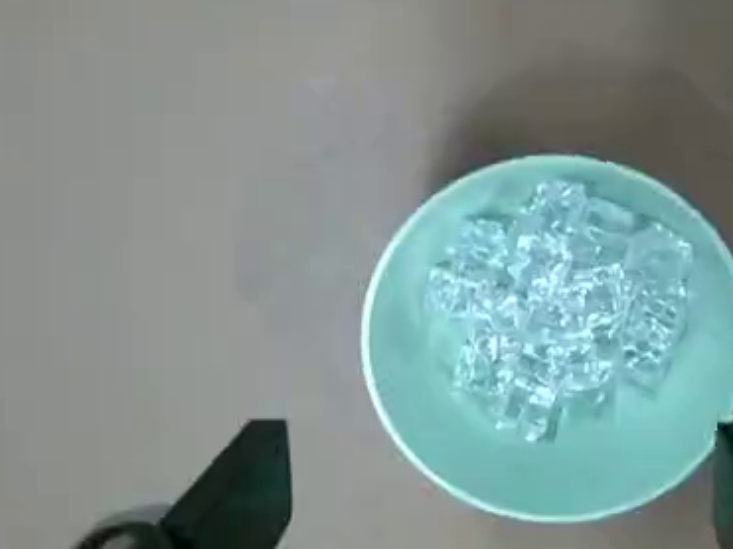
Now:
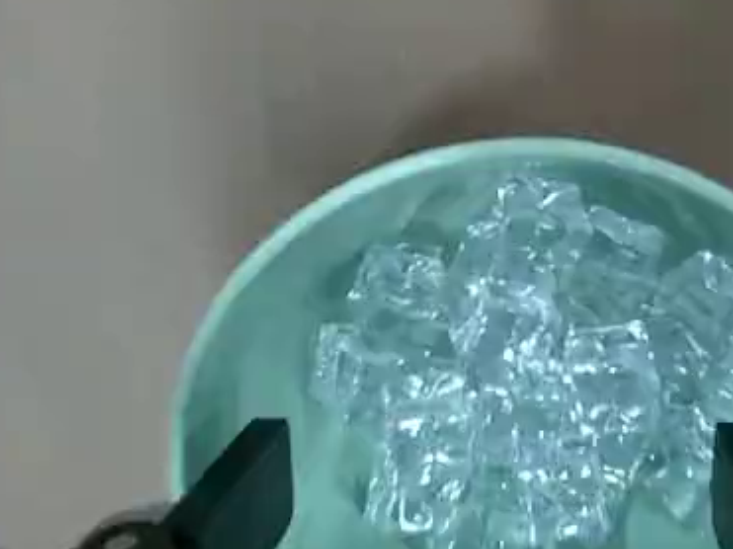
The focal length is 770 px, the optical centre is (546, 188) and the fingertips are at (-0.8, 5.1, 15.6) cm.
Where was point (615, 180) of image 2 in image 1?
[604, 180]
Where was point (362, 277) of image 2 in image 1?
[458, 235]
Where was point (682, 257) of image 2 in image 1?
[644, 225]
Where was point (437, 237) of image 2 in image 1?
[501, 213]
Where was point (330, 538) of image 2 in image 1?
[434, 395]
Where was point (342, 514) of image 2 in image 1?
[441, 382]
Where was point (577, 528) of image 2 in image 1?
[583, 395]
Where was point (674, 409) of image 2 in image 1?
[639, 318]
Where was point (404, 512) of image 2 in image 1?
[477, 382]
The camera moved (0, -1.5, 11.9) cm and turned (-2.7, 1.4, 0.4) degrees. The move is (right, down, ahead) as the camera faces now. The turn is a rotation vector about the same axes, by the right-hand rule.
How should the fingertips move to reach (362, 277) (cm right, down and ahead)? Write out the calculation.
Same point in image 1: (458, 235)
Lens distortion: small
Without the rotation = (458, 235) rotated by (2.7, -1.4, -0.4) degrees = (439, 199)
Parallax in y = 199 - 277 = -78 px
Pixels from centre = 199 - 188 = 11 px
Depth = (focal length * move down - pixels from centre * move ahead) / parallax = (770 * (-1.5) - 11 * 11.9) / (-78) = (-1155 - 130.9) / (-78) = -1285.9 / (-78) = 16.5 cm
Right of the camera = (x - centre x) * depth / focal length = (362 - 546) * 16.5 / 770 = -3.9 cm
Down from the camera = (y - centre y) * depth / focal length = (277 - 188) * 16.5 / 770 = 1.9 cm
Offset = (right, down, depth) - fingertips = (-3.9, 1.9, 16.5) - (-0.8, 5.1, 15.6) = (-3.1, -3.2, 0.9) cm
If I closed now, would that point be between the fingertips? no
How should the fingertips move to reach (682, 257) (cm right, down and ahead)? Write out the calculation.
Same point in image 1: (644, 225)
Lens distortion: small
Without the rotation = (644, 225) rotated by (2.7, -1.4, -0.4) degrees = (625, 188)
Parallax in y = 188 - 257 = -69 px
Pixels from centre = 188 - 188 = 0 px
Depth = (focal length * move down - pixels from centre * move ahead) / parallax = (770 * (-1.5) - 0 * 11.9) / (-69) = (-1155 - 0) / (-69) = -1155 / (-69) = 16.7 cm
Right of the camera = (x - centre x) * depth / focal length = (682 - 546) * 16.7 / 770 = 2.9 cm
Down from the camera = (y - centre y) * depth / focal length = (257 - 188) * 16.7 / 770 = 1.5 cm
Offset = (right, down, depth) - fingertips = (2.9, 1.5, 16.7) - (-0.8, 5.1, 15.6) = (3.7, -3.6, 1.1) cm
If I closed now, would that point be between the fingertips? no
